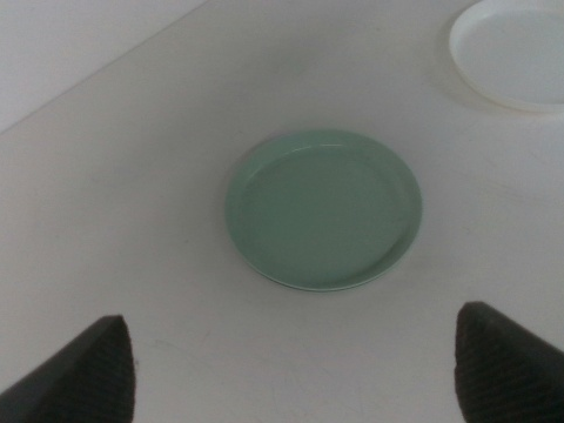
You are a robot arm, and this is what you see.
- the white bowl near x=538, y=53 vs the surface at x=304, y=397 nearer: the surface at x=304, y=397
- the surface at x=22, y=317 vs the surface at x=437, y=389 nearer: the surface at x=437, y=389
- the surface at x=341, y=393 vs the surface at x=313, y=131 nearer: the surface at x=341, y=393
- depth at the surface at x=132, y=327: 476 millimetres
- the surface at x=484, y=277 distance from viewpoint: 469 millimetres
